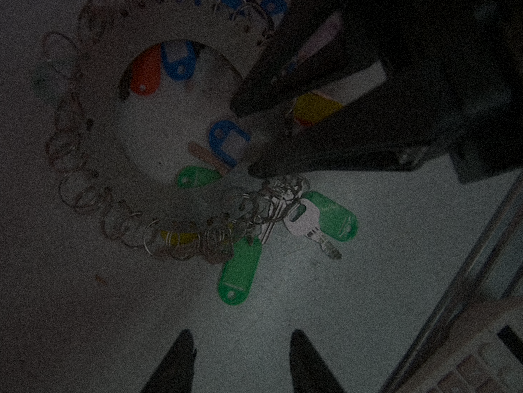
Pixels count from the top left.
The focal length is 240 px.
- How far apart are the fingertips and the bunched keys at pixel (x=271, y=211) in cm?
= 9.4
